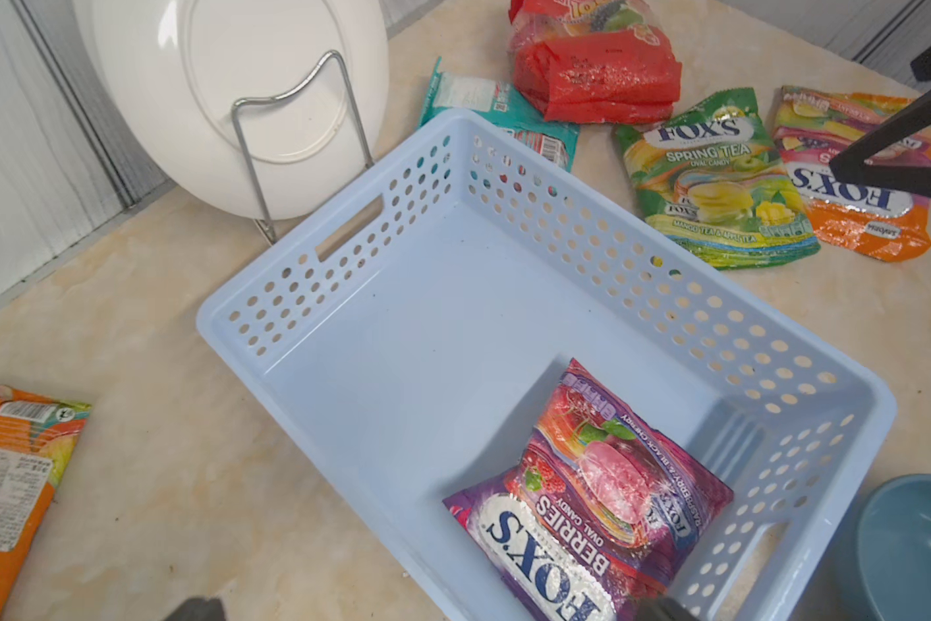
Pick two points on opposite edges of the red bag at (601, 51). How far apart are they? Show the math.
True size ~ 14.5 cm
Edge pixels: (510, 51), (671, 51)
Size in pixels = 671 - 510 = 161 px
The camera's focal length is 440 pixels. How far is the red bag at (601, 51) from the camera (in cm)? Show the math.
Distance from the camera = focal length * true size / size in pixels = 440 * 14.5 / 161 = 39.6 cm
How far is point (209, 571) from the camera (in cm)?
29.0
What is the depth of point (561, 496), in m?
0.271
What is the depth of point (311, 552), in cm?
29.2
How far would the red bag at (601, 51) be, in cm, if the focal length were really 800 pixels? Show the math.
Distance from the camera = focal length * true size / size in pixels = 800 * 14.5 / 161 = 72.0 cm
